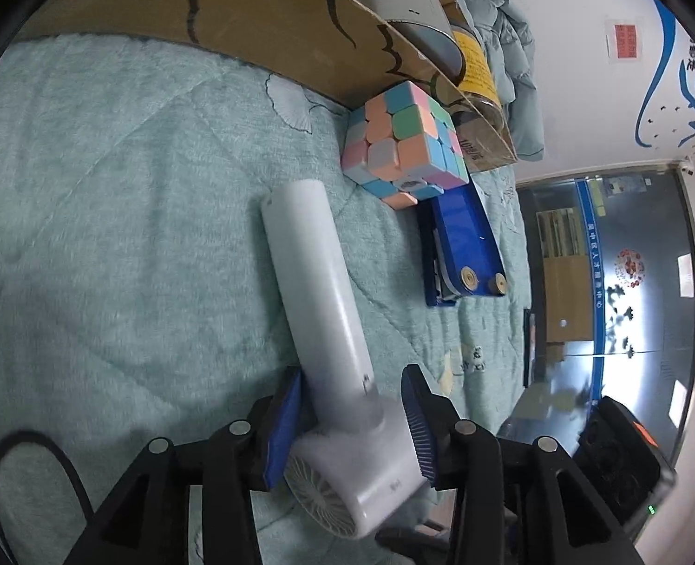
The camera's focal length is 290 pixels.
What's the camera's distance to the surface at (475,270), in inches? Somewhere near 8.0 inches.
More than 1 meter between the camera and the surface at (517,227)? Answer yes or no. no
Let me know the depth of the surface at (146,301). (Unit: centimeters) 9.6 centimeters or so.
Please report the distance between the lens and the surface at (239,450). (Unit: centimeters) Around 6.6 centimeters.
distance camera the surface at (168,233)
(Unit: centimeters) Approximately 10.4 centimeters.
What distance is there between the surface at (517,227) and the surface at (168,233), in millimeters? My estimate is 686 millimeters.
